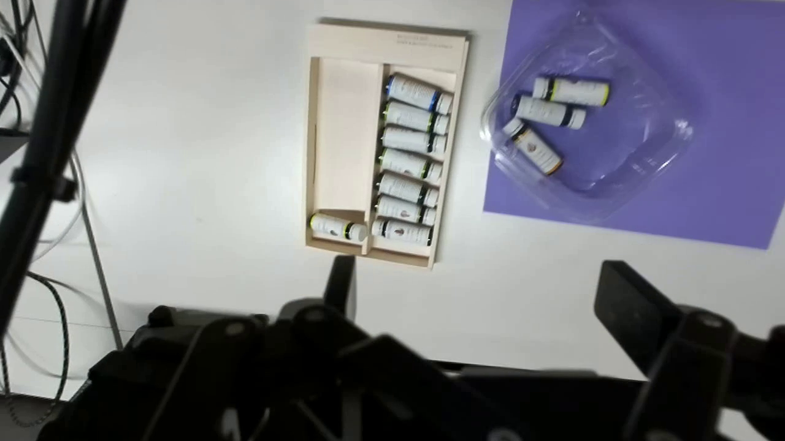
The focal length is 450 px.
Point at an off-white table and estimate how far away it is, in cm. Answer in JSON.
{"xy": [233, 160], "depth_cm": 61.8}
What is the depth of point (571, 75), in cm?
49.9
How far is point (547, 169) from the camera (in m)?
0.524
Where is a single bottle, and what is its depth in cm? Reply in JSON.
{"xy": [331, 227], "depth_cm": 58.4}
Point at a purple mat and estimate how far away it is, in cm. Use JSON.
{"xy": [736, 165], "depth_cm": 50.0}
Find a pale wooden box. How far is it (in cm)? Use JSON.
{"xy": [359, 44], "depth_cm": 51.6}
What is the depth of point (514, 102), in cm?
51.5
